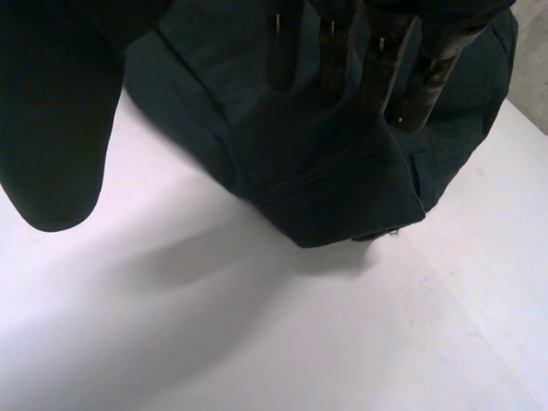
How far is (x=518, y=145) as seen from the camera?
563 millimetres

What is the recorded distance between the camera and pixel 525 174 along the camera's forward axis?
523 mm

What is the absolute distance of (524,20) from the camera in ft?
1.976

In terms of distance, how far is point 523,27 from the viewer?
605mm

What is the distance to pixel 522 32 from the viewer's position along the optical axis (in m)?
0.608

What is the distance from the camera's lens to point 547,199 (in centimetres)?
50.2

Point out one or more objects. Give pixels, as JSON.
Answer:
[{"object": "shorts", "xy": [324, 170]}]
